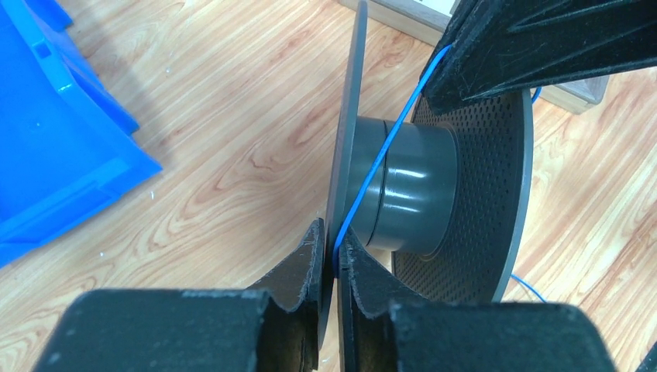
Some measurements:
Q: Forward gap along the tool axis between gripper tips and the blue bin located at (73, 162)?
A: 5.0 in in the pointing direction.
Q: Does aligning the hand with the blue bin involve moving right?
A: no
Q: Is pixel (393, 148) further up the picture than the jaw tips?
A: Yes.
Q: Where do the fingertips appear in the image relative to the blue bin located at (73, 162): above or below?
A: In the image, the fingertips are below the blue bin located at (73, 162).
